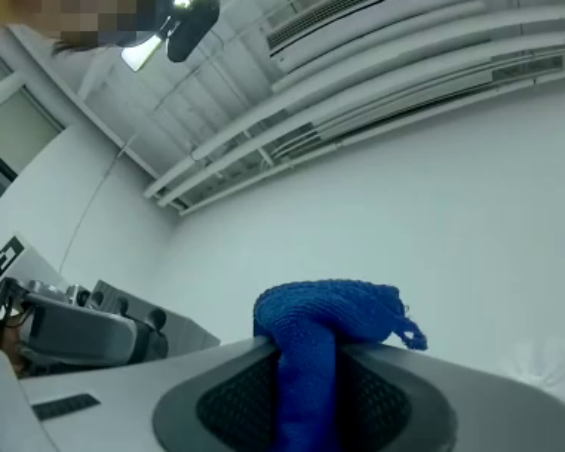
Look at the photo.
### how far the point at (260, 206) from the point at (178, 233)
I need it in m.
Close to 1.18 meters.

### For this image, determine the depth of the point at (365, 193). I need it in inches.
Roughly 45 inches from the viewpoint.

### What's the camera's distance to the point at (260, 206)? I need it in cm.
The camera is 167 centimeters from the point at (260, 206).

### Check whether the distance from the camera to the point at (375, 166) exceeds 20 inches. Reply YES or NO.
YES

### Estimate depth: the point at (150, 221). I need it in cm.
About 225 centimeters from the camera.

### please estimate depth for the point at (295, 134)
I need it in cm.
It's 167 centimeters away.

